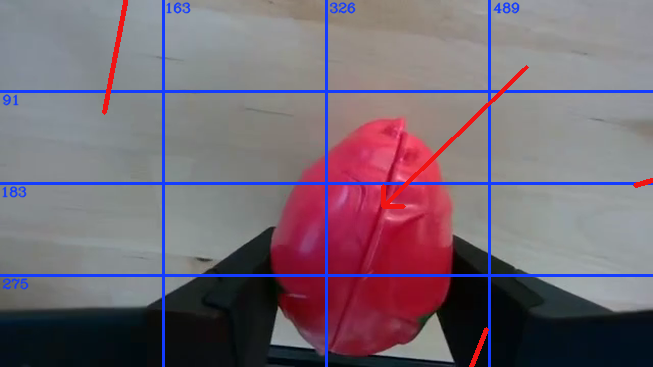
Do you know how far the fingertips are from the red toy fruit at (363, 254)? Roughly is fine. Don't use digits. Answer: Four centimetres.
